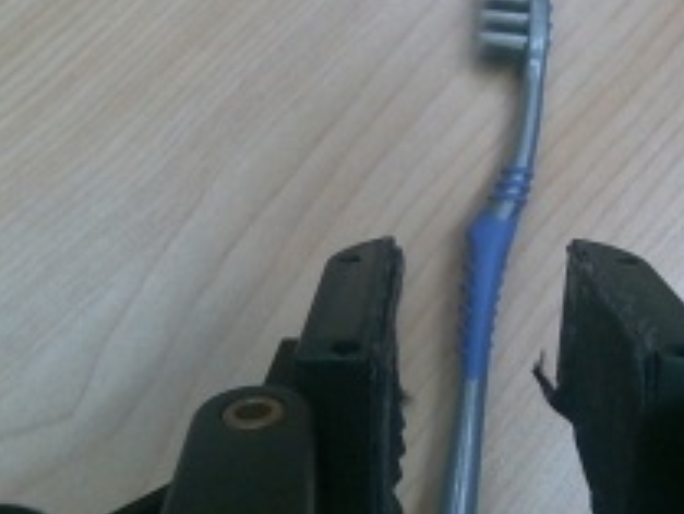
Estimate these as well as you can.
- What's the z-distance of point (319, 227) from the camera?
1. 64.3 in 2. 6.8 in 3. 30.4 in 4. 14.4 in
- 2.
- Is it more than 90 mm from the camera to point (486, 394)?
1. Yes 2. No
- 1.
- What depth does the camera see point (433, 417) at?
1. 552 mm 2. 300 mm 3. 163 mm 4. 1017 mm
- 3.
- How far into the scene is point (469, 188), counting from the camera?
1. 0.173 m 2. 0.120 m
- 1.
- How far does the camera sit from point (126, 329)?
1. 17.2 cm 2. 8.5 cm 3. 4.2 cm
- 1.
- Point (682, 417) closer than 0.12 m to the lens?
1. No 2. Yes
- 2.
